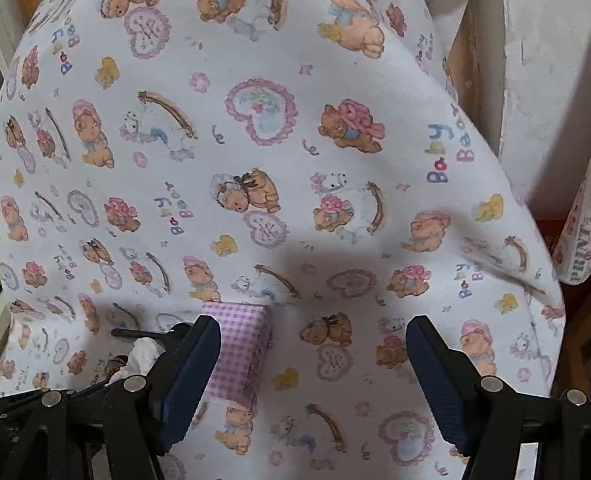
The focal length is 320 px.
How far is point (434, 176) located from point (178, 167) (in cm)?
13.7

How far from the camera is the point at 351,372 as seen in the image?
7.68 inches

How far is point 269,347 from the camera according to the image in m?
0.226

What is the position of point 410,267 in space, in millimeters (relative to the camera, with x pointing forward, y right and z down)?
(214, 82, 20)

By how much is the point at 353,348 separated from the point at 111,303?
0.230 m

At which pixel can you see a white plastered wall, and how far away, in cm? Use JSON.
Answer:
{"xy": [545, 43], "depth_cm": 17.2}

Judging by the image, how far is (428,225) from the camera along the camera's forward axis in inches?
6.59

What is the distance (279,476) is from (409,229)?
172 millimetres

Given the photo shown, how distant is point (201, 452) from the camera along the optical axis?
176 millimetres

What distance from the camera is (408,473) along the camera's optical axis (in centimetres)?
13.7

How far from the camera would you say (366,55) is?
10.7 centimetres

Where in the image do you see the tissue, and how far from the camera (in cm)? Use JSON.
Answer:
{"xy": [143, 350], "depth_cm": 23.1}

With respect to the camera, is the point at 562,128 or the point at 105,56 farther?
the point at 562,128

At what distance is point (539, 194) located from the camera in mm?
283

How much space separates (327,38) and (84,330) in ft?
1.164

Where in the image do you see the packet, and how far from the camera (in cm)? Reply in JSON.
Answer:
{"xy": [240, 358], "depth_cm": 19.8}

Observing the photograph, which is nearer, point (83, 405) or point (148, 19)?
point (83, 405)

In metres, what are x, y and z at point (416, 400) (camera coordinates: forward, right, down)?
(0.168, 0.074, 0.101)

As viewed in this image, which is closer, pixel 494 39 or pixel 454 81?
pixel 494 39

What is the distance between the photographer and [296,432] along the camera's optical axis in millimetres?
175
